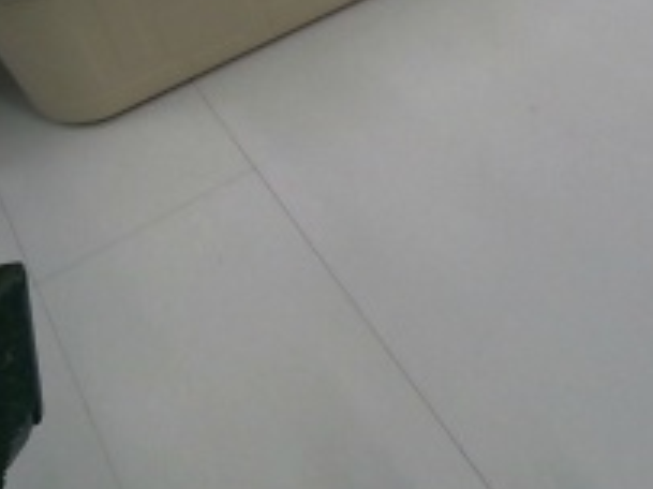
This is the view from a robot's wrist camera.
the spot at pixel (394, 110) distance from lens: 279 millimetres
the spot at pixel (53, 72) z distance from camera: 260 millimetres
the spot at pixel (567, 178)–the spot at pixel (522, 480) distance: 111 millimetres
